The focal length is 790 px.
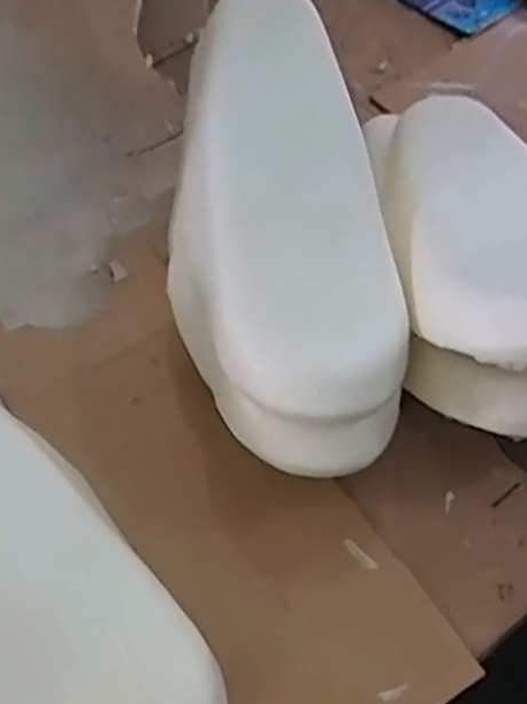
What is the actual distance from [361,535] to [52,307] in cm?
43.8

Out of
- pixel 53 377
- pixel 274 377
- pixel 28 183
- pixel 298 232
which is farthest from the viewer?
pixel 28 183

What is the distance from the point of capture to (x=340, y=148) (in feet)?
2.57

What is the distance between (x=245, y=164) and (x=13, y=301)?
13.37 inches

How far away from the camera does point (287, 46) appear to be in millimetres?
809

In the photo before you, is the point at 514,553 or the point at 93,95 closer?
the point at 514,553

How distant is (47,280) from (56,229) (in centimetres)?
7.2

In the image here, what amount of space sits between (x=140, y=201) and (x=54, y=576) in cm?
57.1

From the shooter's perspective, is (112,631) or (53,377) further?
(53,377)

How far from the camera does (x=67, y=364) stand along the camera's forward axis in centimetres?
87.4

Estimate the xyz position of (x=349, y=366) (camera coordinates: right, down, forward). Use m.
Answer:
(0.073, 0.014, 0.678)

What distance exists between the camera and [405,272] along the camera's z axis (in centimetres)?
73.0

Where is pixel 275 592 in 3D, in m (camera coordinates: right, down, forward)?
(0.012, 0.232, 0.742)

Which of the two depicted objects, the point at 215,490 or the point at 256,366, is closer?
the point at 256,366

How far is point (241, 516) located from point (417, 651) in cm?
20.9

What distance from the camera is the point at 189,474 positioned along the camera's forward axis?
0.78 metres

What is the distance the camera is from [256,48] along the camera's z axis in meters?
0.81

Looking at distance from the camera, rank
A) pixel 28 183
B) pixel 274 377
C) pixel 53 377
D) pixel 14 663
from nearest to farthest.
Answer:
1. pixel 14 663
2. pixel 274 377
3. pixel 53 377
4. pixel 28 183

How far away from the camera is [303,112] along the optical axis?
79.7 cm

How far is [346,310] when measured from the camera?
0.71 meters

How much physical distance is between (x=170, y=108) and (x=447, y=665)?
0.78 metres

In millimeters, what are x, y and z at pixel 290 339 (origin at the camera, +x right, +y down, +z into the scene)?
(23, -10, 687)

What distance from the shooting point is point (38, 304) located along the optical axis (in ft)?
3.01
